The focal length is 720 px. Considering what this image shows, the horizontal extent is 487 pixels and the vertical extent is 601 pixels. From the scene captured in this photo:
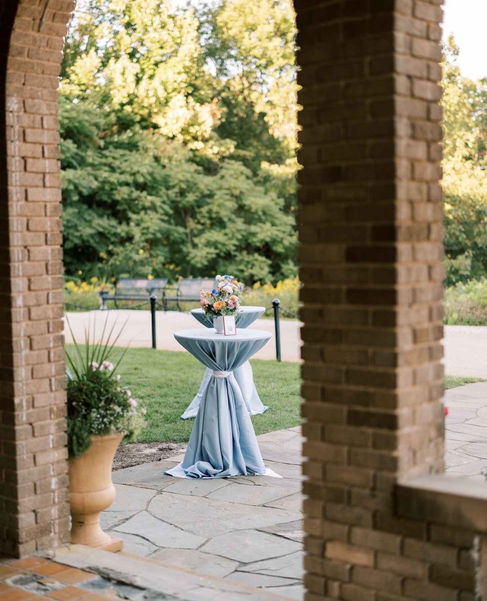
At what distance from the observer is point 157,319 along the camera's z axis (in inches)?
699

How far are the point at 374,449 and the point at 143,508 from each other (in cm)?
318

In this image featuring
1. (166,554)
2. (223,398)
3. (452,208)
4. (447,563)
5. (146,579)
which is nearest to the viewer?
(447,563)

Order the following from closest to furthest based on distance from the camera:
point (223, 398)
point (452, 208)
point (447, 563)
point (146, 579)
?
1. point (447, 563)
2. point (146, 579)
3. point (223, 398)
4. point (452, 208)

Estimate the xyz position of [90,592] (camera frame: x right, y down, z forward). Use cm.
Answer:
(-74, 141, 349)

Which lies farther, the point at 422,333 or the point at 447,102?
the point at 447,102

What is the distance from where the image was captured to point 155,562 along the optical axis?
403 centimetres

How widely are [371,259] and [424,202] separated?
30cm

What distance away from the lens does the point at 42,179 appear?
4.14 m

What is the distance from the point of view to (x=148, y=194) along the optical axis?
83.0 feet

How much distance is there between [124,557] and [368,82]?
113 inches

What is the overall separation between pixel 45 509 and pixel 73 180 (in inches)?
791

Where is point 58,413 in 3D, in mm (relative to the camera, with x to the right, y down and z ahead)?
(-1068, 651, 4156)

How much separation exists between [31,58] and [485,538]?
3361 millimetres

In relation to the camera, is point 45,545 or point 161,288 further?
point 161,288

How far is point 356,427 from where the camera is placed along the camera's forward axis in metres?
2.73

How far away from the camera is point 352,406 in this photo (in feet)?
8.96

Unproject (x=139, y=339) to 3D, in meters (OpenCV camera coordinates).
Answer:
(-2.17, 0.81, 15.05)

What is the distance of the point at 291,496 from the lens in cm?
565

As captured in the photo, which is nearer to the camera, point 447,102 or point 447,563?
point 447,563

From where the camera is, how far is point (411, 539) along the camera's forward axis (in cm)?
259

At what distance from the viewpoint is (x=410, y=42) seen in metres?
2.62

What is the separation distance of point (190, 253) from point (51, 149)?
2085cm
